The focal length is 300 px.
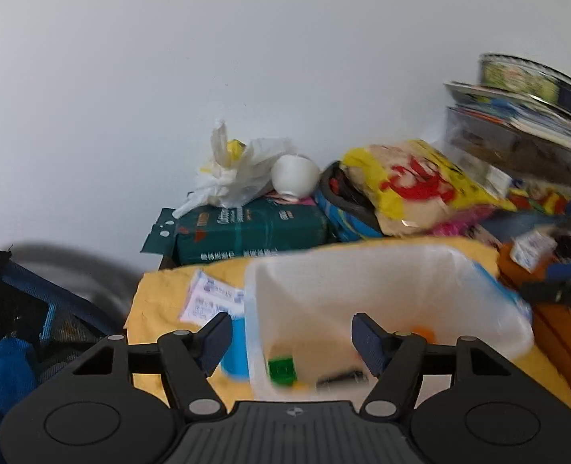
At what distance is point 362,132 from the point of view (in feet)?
2.080

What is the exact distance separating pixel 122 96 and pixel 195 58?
0.577 feet

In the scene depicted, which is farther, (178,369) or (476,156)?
(476,156)

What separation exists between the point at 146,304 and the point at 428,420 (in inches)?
16.94

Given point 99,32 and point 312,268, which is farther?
point 99,32

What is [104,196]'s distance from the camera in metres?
0.622

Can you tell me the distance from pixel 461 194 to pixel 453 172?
0.192 ft

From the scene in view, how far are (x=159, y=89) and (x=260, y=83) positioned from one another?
0.211m

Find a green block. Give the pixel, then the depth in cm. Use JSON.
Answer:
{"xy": [281, 371], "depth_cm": 32.7}

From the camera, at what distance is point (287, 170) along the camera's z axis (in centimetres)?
54.3

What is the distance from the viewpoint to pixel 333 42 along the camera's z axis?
0.526 meters

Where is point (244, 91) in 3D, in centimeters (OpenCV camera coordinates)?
(-8.5, -29.0, 56.2)

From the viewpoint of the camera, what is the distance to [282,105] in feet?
1.925

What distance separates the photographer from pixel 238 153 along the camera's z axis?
1.575 ft

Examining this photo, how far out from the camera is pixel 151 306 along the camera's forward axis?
394mm

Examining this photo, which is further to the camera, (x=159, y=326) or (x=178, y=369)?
(x=159, y=326)

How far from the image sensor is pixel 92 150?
56.3cm

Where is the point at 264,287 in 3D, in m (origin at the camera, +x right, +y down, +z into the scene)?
(-0.022, 0.059, 0.315)
